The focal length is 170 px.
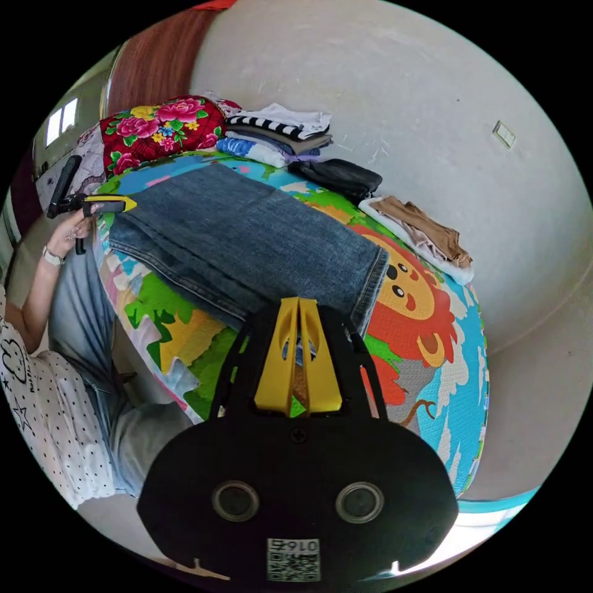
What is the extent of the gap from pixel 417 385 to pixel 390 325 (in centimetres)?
12.9

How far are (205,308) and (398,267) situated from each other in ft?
1.63

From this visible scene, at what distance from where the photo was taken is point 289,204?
382 millimetres

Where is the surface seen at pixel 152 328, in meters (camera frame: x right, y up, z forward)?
(-0.226, -0.040, 0.211)

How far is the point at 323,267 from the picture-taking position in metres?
0.30

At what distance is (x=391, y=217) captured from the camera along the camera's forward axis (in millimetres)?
585

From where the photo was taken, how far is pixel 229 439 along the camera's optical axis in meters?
0.04

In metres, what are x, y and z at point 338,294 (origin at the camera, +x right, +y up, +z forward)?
(0.064, 0.014, 0.278)

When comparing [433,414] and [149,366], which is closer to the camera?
[149,366]

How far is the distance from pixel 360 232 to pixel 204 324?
19.88 inches

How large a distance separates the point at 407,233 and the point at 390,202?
0.23 metres

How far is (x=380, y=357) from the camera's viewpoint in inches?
10.76

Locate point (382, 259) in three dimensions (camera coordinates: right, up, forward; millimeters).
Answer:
(172, 90, 332)

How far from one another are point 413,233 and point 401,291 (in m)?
0.33

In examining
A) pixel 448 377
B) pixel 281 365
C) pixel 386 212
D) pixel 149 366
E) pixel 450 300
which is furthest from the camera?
pixel 386 212

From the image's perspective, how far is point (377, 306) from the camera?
0.34m

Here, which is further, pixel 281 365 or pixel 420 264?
pixel 420 264

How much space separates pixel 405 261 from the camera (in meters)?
0.49

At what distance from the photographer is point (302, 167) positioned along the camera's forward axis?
23.37 inches

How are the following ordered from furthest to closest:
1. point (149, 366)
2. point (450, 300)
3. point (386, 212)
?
point (386, 212), point (450, 300), point (149, 366)

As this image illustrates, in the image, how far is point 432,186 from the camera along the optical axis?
0.66 meters

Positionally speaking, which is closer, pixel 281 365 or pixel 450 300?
pixel 281 365

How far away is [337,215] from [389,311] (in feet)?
1.22
